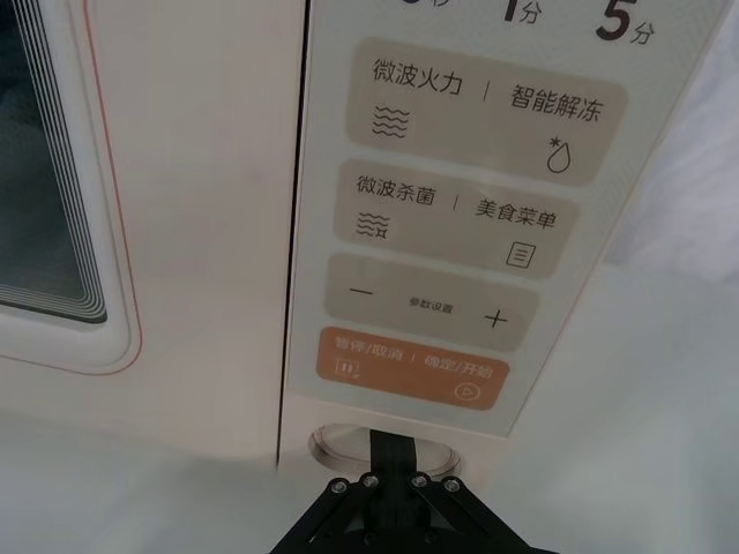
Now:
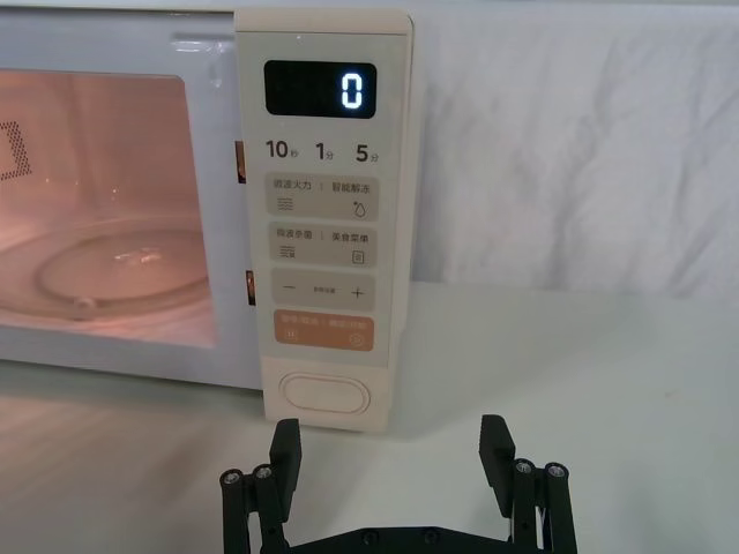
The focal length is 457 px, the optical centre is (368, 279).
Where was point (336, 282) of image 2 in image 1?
[460, 295]
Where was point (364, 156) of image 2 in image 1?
[619, 25]
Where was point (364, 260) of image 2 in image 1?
[530, 262]
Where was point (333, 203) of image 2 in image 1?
[502, 135]
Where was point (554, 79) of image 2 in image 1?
out of view
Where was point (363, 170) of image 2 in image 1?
[602, 63]
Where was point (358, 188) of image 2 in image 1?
[574, 108]
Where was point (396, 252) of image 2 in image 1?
[601, 253]
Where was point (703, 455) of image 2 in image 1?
out of view
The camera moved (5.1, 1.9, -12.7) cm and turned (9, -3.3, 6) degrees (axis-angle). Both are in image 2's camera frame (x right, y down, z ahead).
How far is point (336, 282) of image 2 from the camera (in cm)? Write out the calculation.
In image 1: (460, 295)
Lens distortion: small
Corrected for the turn = (460, 295) rotated by (-9, 3.3, -6) degrees = (495, 357)
Disparity in x = 495 − 336 = 159 px
Pixels from centre = 495 − 368 = 127 px
Depth = (focal length × move right − pixels from centre × move ahead) / disparity = (457 × 5.1 − 127 × (-12.7)) / 159 = (2330.7 − (-1612.9)) / 159 = 3943.6 / 159 = 24.8 cm
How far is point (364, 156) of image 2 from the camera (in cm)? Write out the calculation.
In image 1: (619, 25)
Lens distortion: small
Corrected for the turn = (619, 25) rotated by (-9, 3.3, -6) degrees = (610, 82)
Disparity in x = 610 − 364 = 246 px
Pixels from centre = 610 − 368 = 242 px
Depth = (focal length × move right − pixels from centre × move ahead) / disparity = (457 × 5.1 − 242 × (-12.7)) / 246 = (2330.7 − (-3073.4)) / 246 = 5404.1 / 246 = 22.0 cm
